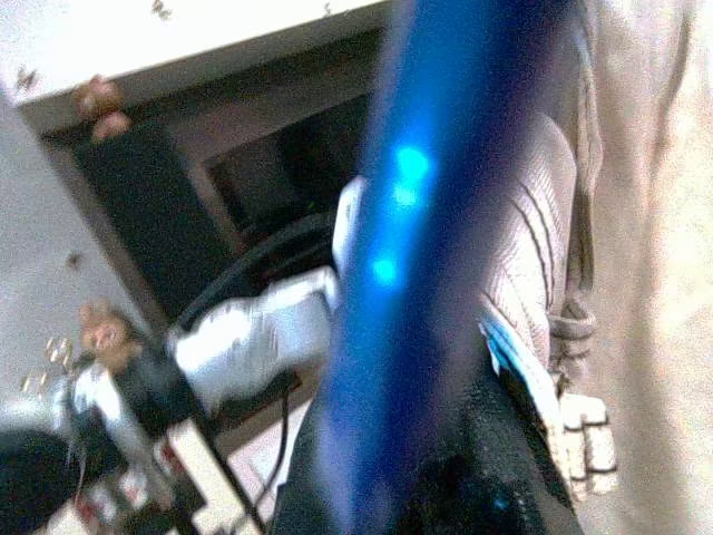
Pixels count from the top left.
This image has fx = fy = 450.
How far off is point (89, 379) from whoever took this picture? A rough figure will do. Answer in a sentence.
Point (89, 379) has a depth from the camera of 30 cm.
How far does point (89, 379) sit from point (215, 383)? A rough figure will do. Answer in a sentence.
The vector from point (215, 383) to point (89, 379) has a length of 8 cm.
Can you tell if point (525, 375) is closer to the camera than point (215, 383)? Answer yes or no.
yes
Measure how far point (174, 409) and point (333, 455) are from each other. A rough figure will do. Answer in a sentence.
From point (174, 409) to point (333, 455) it is 27 cm.
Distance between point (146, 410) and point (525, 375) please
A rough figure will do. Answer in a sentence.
Point (146, 410) and point (525, 375) sit about 29 cm from each other.
